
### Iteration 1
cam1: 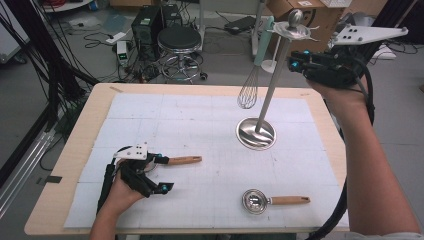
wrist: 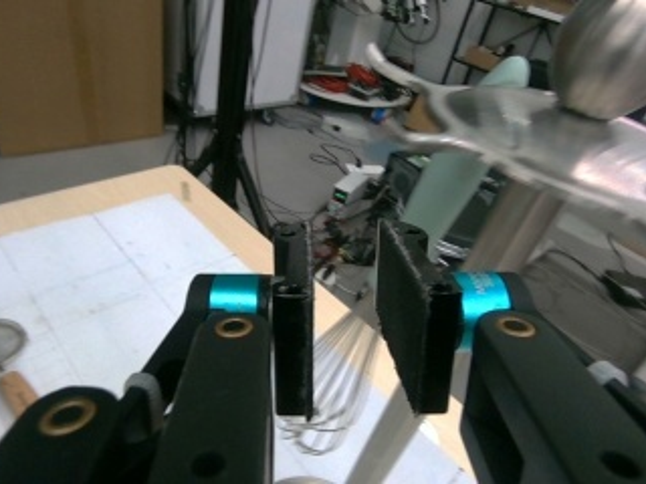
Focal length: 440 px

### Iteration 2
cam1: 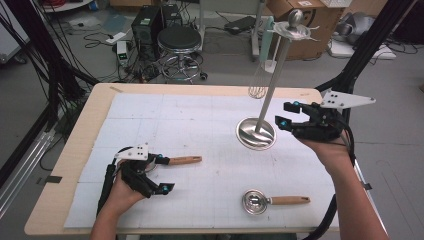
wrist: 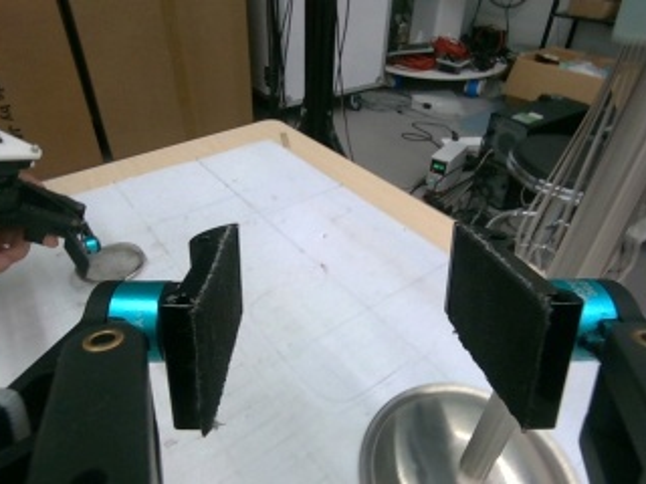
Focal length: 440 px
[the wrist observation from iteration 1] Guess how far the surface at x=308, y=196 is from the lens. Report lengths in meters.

Seen from the camera, the surface at x=308, y=196 lies at a depth of 2.07 m.

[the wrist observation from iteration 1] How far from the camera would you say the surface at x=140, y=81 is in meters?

Relative to the camera, the surface at x=140, y=81 sits at a depth of 2.00 m.

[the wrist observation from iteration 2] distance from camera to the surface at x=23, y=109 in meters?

From the lens, the surface at x=23, y=109 is about 1.68 m away.

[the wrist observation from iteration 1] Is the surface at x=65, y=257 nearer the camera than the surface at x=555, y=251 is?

yes

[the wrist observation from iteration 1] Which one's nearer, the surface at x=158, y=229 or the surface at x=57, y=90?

Of the two, the surface at x=158, y=229 and the surface at x=57, y=90, the one nearest the camera is the surface at x=158, y=229.

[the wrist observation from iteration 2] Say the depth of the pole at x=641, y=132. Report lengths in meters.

Looking through the camera, the pole at x=641, y=132 is about 0.15 m away.

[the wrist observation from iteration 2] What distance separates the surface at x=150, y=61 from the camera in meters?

The camera's distance to the surface at x=150, y=61 comes out to 1.86 m.

